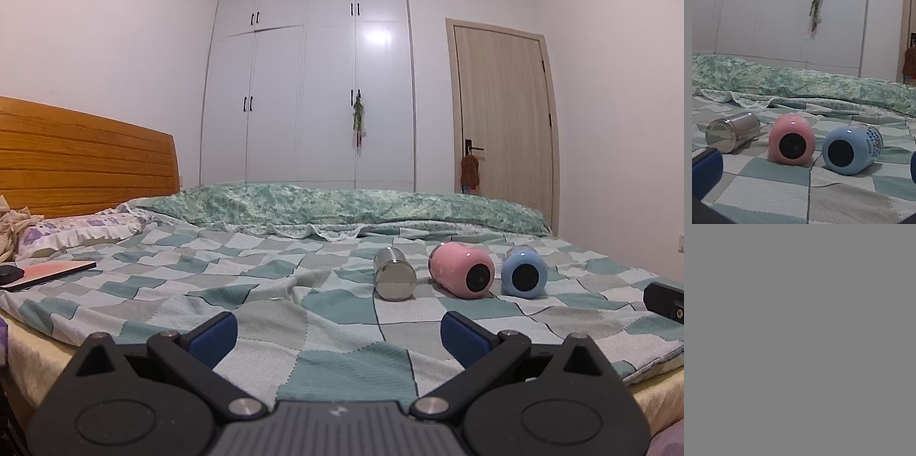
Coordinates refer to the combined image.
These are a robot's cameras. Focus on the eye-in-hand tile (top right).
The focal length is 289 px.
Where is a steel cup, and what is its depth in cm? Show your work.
Position in the image: (732, 132)
Opposite edges: (725, 117), (740, 146)
Span in the image = sqrt((740 - 725)**2 + (146 - 117)**2) = 33 px
Real span ~ 6.1 cm
Distance from the camera = focal length * real span / span in the image = 289 * 6.1 / 33 = 53.4 cm
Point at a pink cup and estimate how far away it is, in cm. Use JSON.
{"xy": [792, 140], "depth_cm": 48.6}
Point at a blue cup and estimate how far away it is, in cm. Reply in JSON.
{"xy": [852, 149], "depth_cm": 45.7}
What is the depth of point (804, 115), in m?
1.03
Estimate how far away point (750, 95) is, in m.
1.17
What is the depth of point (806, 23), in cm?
243.7
